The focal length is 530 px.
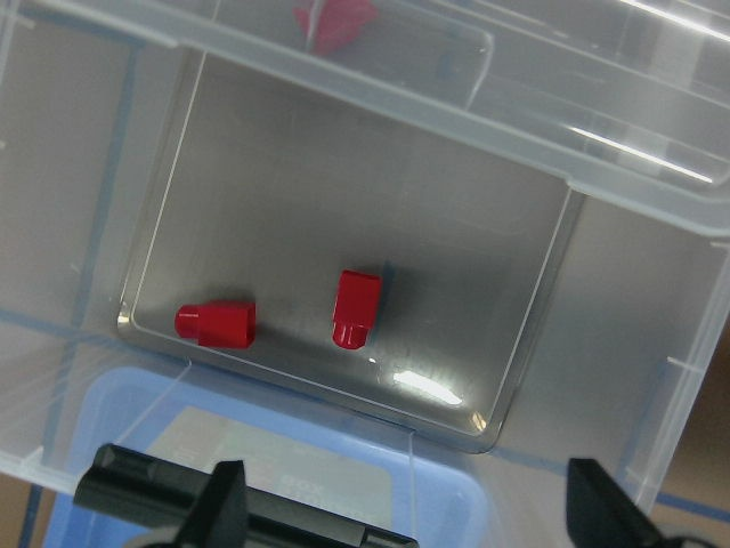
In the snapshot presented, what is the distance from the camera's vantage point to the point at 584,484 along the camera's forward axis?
133mm

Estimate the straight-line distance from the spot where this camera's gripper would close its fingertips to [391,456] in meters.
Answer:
0.25

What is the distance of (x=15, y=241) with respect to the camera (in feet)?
1.39

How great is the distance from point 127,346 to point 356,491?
227 mm

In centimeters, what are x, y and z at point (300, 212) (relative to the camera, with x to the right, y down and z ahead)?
(-5.5, -4.8, 42.0)

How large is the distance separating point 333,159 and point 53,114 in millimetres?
223

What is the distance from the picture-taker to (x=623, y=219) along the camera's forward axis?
412mm

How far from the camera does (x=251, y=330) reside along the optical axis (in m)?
0.41

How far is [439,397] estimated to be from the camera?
1.424 ft

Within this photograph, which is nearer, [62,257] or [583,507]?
[583,507]

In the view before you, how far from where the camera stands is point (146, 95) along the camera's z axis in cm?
41.1

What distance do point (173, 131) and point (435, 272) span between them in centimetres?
23.4

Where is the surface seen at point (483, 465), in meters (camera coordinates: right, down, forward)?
(0.090, 0.153, 0.422)

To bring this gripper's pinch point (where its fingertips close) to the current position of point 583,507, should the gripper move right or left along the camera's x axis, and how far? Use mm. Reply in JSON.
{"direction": "right", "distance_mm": 43}

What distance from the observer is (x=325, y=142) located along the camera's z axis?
1.360 feet

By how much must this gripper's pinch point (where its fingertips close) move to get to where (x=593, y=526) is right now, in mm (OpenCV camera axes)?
(43, 3, -33)

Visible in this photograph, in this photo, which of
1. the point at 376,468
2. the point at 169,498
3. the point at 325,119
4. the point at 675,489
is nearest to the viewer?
the point at 169,498

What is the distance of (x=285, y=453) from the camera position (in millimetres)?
342

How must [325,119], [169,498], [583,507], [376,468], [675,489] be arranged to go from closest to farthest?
[583,507], [169,498], [376,468], [325,119], [675,489]

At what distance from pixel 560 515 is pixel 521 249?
0.20 meters

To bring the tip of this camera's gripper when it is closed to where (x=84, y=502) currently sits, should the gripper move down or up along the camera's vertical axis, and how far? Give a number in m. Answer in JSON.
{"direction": "down", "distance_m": 0.057}

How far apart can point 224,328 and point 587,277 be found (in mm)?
285

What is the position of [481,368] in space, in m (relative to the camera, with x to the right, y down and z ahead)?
(0.092, 0.078, 0.432)

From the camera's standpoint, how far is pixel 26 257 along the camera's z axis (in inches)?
16.66

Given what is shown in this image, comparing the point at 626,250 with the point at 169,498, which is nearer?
the point at 169,498

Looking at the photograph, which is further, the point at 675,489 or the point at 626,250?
the point at 675,489

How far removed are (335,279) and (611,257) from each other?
0.717 feet
